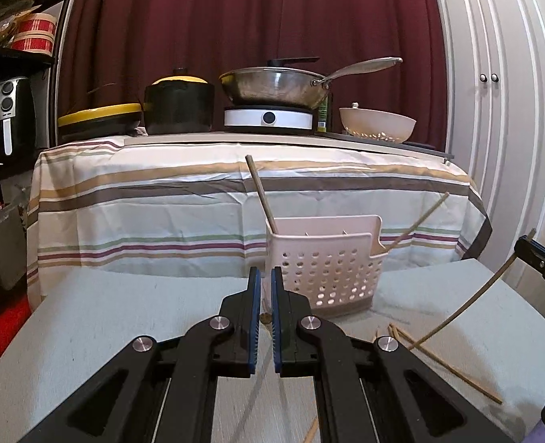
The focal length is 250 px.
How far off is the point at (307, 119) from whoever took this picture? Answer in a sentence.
The camera sees the point at (307, 119) at a depth of 61.9 cm.
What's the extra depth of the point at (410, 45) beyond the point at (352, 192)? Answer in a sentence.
The front-to-back separation from the point at (352, 192) back to the point at (410, 45) is 24.6 cm.
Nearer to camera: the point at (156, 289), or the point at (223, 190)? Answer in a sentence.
Comparing the point at (156, 289) with the point at (223, 190), the nearer to the camera is the point at (156, 289).
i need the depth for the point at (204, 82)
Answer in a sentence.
The point at (204, 82) has a depth from the camera of 59.3 cm.
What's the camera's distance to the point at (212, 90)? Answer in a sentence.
The range from the camera to the point at (212, 90) is 63.0 cm.
